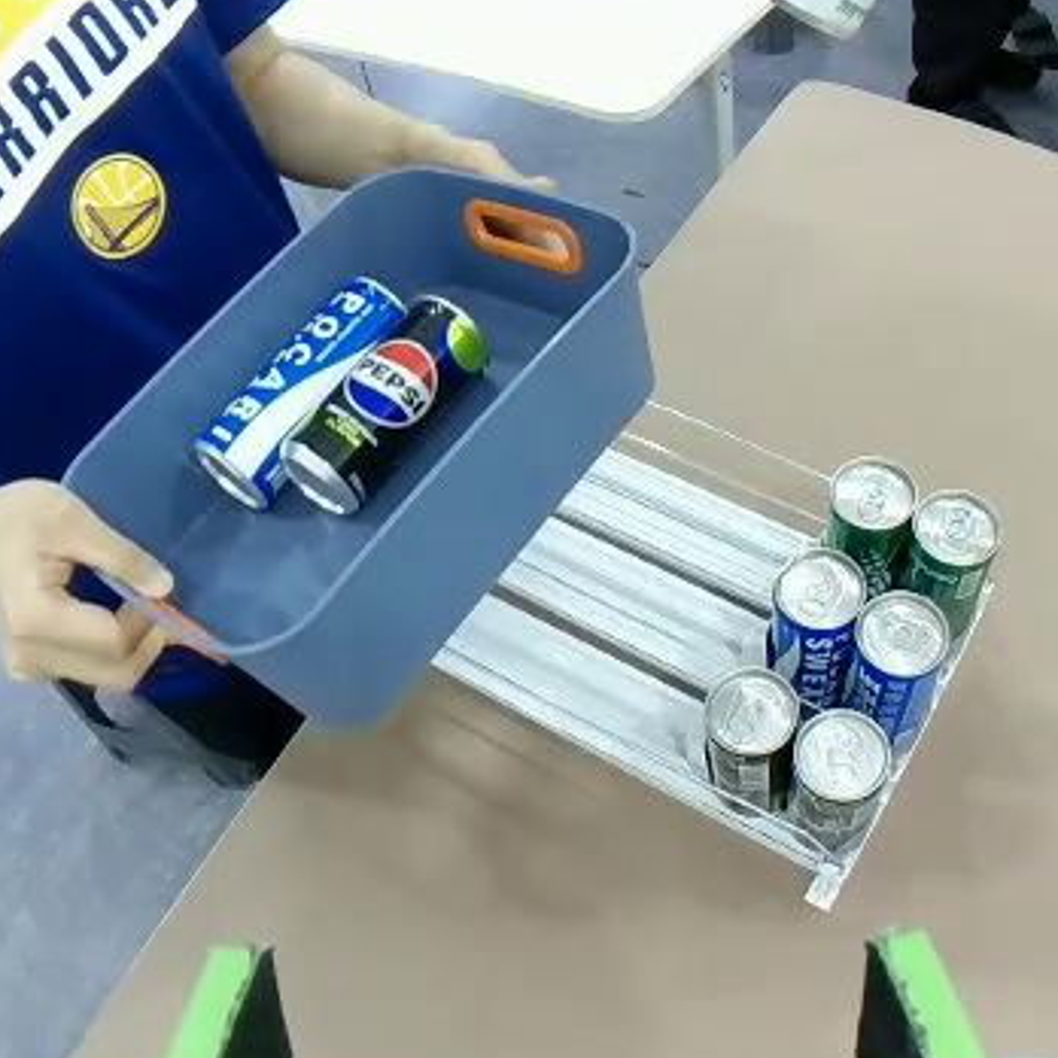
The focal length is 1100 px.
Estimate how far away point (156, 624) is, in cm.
52.1
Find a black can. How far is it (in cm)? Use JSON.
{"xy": [405, 381], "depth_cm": 56.1}
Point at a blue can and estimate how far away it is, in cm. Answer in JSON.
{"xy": [238, 451], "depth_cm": 56.4}
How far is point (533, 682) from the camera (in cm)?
74.5
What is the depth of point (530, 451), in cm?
52.9
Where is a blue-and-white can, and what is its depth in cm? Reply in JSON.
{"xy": [898, 633], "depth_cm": 57.6}
